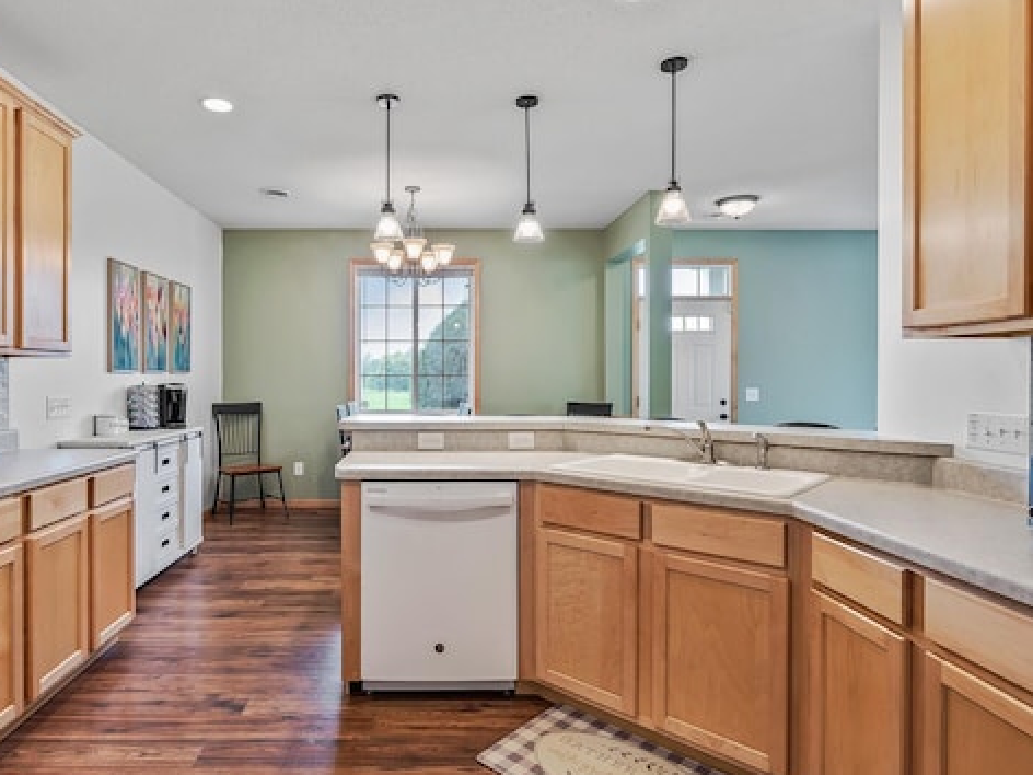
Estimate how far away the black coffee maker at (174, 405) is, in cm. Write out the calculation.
Opposite edges: (173, 383), (173, 428)
Physical size ≈ 31.6 cm
Size in pixels = 428 - 383 = 45 px
Focal length ≈ 600 px
Depth = focal length · physical size / size in pixels = 600 · 31.6 / 45 = 421.3 cm
